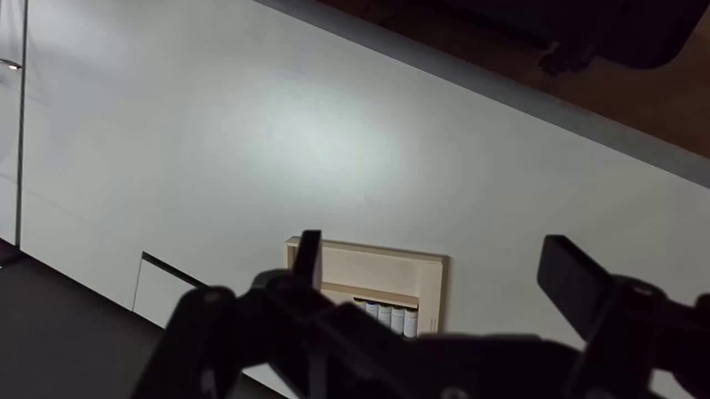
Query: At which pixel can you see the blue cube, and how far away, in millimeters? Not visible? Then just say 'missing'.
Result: missing
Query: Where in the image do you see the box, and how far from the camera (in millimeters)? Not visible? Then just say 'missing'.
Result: column 371, row 251, 722 mm
